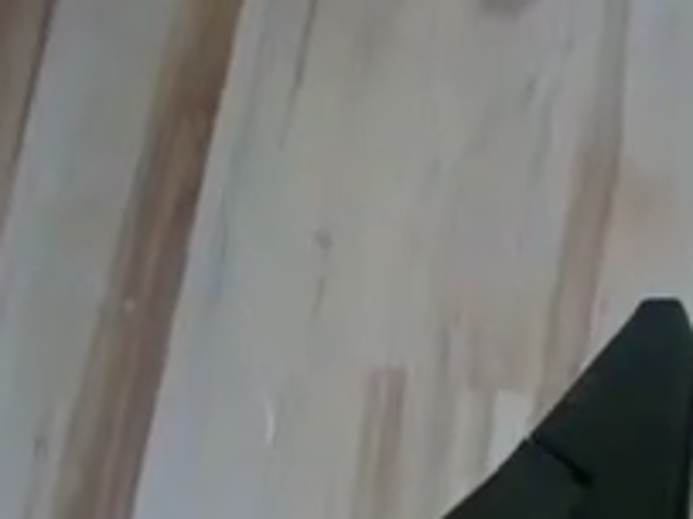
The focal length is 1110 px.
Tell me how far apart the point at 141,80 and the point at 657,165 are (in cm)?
13.2

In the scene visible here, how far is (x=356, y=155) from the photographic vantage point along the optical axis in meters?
0.29

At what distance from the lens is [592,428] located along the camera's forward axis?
2.97 inches

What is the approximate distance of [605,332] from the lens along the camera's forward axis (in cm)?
27.4

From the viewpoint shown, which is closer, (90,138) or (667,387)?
(667,387)

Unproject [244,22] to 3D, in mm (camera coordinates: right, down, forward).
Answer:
(-25, -61, 293)

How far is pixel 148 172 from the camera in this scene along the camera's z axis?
11.49 inches

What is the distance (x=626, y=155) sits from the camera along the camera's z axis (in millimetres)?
277

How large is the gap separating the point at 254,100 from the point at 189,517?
102mm

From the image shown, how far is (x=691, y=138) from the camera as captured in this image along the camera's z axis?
10.86 inches

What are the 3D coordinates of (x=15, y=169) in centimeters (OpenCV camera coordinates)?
(-7.8, -2.3, 29.6)

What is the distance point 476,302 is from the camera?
0.915 ft

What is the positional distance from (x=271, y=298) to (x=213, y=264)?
0.65 inches

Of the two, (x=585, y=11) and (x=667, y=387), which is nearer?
(x=667, y=387)

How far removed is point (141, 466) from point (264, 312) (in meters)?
0.04

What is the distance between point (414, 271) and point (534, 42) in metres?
0.07

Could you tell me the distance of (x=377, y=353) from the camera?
11.06 inches

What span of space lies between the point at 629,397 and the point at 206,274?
215mm

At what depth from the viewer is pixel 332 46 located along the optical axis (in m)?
0.29

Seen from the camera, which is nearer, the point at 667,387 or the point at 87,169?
the point at 667,387

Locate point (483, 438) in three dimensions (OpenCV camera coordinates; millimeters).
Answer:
(34, 44, 276)
